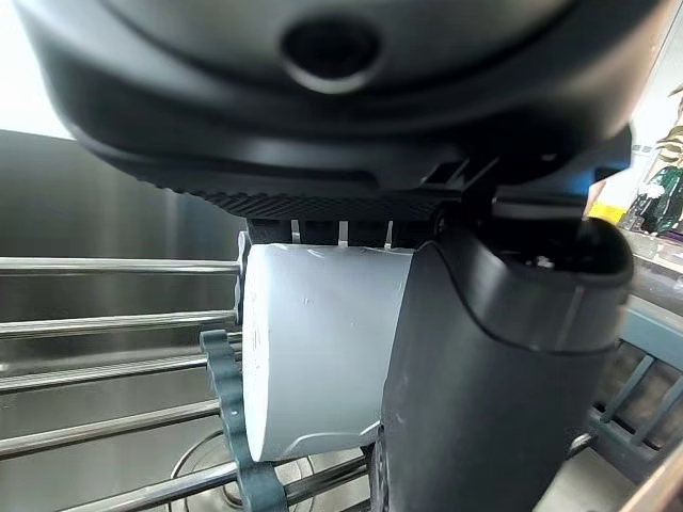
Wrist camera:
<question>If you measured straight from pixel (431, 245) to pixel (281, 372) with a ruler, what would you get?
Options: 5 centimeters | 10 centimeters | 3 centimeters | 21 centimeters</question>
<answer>5 centimeters</answer>
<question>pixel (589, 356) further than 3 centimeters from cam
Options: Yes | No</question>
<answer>Yes</answer>
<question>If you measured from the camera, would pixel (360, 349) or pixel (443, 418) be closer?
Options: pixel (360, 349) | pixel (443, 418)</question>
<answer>pixel (443, 418)</answer>
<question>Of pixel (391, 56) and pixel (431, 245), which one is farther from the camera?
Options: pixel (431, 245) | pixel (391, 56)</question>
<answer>pixel (431, 245)</answer>
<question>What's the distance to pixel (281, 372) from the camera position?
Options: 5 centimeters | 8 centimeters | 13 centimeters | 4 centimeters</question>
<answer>8 centimeters</answer>
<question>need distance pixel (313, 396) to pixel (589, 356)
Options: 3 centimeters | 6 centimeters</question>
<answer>6 centimeters</answer>
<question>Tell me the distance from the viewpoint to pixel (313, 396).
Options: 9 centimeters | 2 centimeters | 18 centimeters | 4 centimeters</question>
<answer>9 centimeters</answer>
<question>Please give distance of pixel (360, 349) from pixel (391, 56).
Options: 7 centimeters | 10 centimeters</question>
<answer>7 centimeters</answer>
